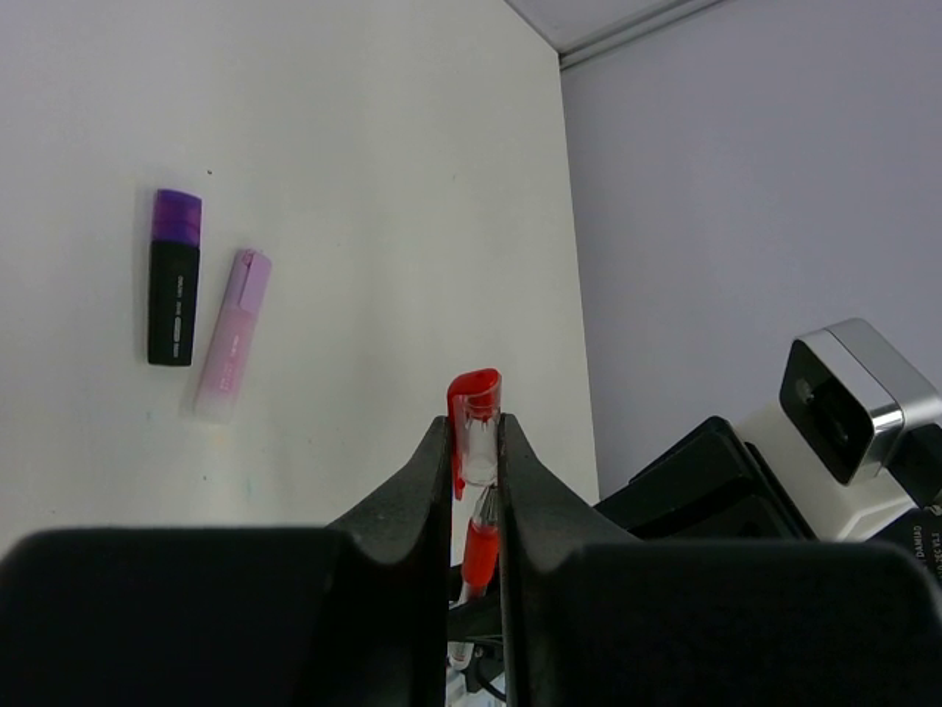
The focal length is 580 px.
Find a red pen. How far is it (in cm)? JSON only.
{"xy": [482, 545], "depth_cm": 17.7}
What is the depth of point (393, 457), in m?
0.49
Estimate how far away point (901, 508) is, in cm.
18.6
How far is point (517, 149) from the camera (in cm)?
72.8
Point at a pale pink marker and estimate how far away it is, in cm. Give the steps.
Position in the image: (227, 360)
Edges: (210, 420), (255, 252)
Size in pixels = sqrt((255 - 210)**2 + (420 - 252)**2) = 174 px
Actual size ~ 11.3 cm
Depth = focal length * actual size / size in pixels = 580 * 11.3 / 174 = 37.7 cm
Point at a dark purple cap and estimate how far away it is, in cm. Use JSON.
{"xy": [178, 212], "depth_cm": 34.2}
